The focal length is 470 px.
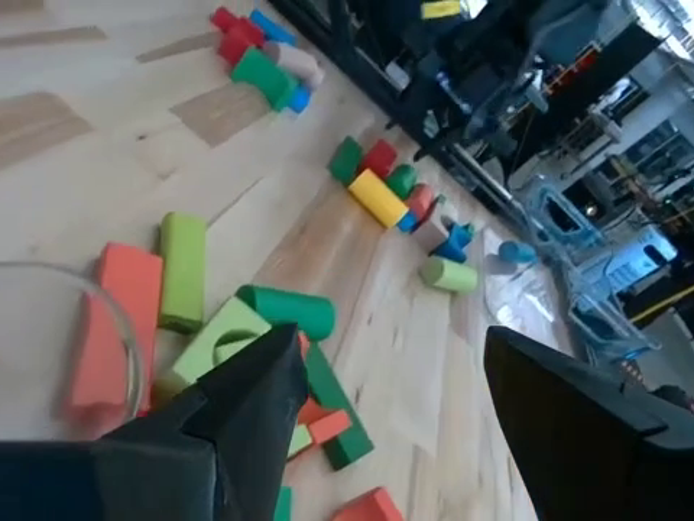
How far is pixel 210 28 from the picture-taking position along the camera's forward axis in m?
0.508

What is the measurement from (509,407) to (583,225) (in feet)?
2.319

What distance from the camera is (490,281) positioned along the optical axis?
581 mm

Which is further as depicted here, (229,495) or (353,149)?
(353,149)

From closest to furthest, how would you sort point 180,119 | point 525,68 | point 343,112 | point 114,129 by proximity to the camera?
point 114,129 → point 180,119 → point 525,68 → point 343,112

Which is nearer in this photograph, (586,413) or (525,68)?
(586,413)

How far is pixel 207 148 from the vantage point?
372mm

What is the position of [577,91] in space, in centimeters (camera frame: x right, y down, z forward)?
(213.6, -156.0, 426.4)

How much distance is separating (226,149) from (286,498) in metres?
0.274

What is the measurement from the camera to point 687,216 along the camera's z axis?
4.396 meters

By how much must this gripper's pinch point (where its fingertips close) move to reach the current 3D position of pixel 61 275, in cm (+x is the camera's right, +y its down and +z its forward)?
(-15.3, -1.1, 12.1)

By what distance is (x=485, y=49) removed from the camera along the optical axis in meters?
0.489

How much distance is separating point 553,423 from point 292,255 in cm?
29.6

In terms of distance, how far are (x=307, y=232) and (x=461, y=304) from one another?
201 mm

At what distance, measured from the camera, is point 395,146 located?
0.666 m

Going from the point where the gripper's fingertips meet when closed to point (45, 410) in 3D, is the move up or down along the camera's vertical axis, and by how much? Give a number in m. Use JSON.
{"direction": "down", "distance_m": 0.043}

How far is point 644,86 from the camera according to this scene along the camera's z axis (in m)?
4.492

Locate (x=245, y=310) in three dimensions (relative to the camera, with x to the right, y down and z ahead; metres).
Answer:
(-0.055, 0.027, 0.253)

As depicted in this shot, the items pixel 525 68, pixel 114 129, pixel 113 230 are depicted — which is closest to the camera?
pixel 113 230

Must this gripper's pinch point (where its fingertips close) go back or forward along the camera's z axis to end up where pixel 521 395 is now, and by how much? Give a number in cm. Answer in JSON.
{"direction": "back", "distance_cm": 2.3}

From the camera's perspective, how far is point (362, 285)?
0.398 metres

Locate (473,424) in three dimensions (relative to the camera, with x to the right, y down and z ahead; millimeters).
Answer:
(104, 134, 379)

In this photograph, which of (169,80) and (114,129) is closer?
(114,129)

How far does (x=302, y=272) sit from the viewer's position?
0.355m

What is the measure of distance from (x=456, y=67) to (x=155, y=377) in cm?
44.0

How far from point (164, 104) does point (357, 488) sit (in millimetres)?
312

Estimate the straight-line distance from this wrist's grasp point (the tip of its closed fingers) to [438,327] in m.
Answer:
0.339
